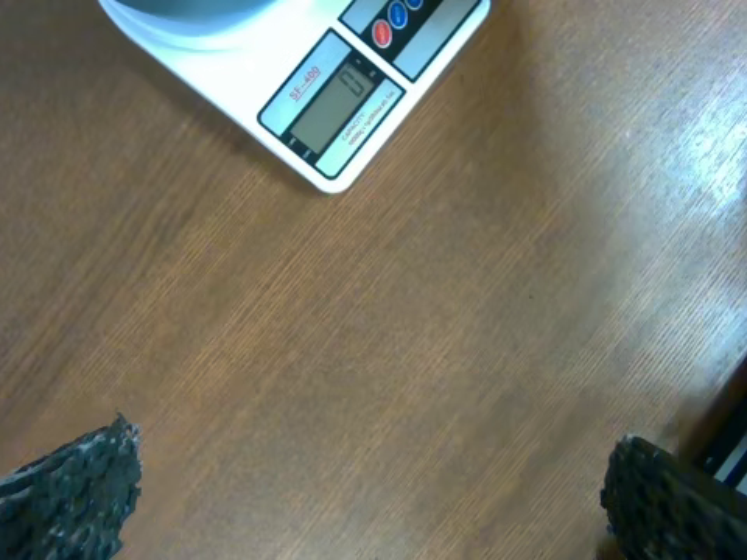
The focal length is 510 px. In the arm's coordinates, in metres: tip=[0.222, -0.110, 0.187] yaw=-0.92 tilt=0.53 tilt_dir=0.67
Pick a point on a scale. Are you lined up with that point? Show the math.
Scale: at (319, 69)
Going straight down, the gripper lands at: (381, 364)
Gap right in the image: about -0.037 m
Gap up in the image: about 0.166 m
Image right, in the arm's axes = (cos(yaw), sin(yaw)) = (cos(-0.92), sin(-0.92)) = (0.606, -0.796)
Image up, in the arm's axes = (-sin(yaw), cos(yaw)) = (0.796, 0.606)
Move = gap right * image right + gap up * image up = -0.037 * (0.606, -0.796) + 0.166 * (0.796, 0.606) = (0.110, 0.130) m
Target = tip + move = (0.222, -0.110) + (0.110, 0.130) = (0.332, 0.020) m
Length of the move = sqrt(0.110^2 + 0.130^2) = 0.170 m
Lined up (within 0.02 m)? 0.170 >= 0.02, so no
